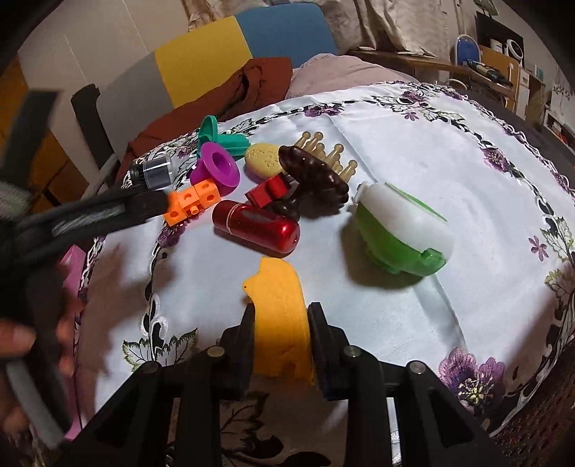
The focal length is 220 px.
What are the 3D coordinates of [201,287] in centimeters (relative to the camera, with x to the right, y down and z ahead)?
(-6.1, 2.8, 15.5)

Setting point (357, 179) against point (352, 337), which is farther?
point (357, 179)

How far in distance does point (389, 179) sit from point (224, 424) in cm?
22.9

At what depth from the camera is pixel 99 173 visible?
0.659 m

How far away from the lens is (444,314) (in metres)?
0.099

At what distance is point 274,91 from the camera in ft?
1.698

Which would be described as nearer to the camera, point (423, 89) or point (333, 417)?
point (333, 417)

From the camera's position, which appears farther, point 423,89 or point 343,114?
point 423,89

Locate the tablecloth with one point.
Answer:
(467,180)

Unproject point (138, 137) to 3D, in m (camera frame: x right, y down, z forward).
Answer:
(-0.558, -0.442, 0.636)

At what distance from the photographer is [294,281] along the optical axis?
0.115 meters

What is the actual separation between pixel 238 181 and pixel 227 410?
21.2 cm

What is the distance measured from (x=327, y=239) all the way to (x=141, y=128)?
1028 millimetres

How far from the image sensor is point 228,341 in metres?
0.085

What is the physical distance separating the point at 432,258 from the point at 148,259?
0.245 meters

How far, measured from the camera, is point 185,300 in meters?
0.150

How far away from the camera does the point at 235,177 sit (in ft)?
0.723

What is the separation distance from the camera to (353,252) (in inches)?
5.64
